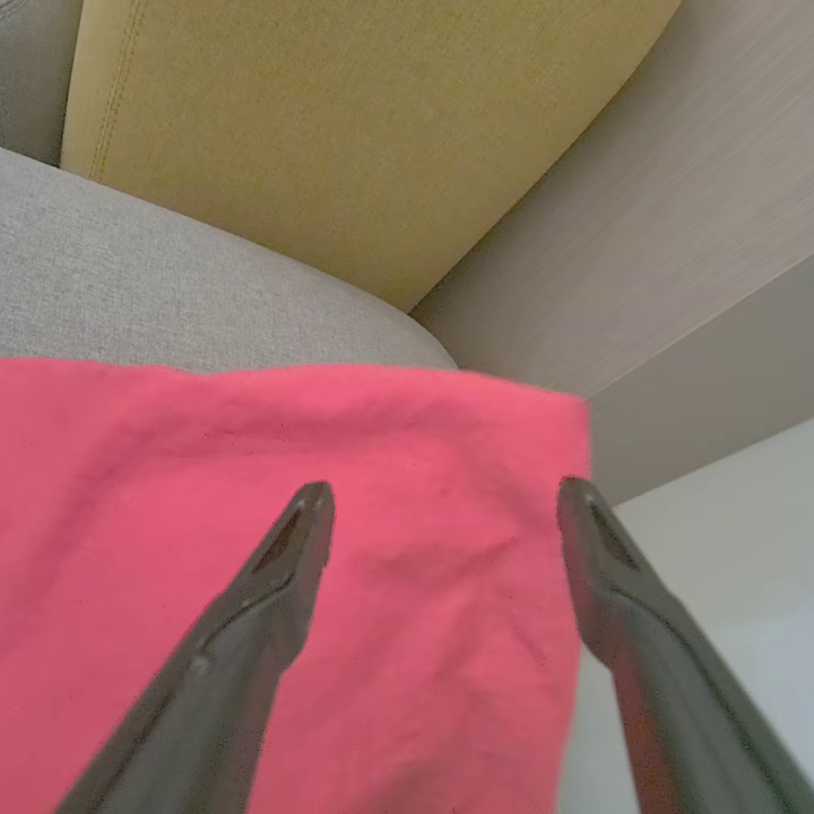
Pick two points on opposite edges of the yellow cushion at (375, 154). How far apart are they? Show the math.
True size ≈ 35.1 cm
Edge pixels: (62, 154), (560, 154)
Apparent size = 560 - 62 = 498 px
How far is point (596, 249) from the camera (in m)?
0.390
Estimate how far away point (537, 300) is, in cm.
42.9
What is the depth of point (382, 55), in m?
0.316
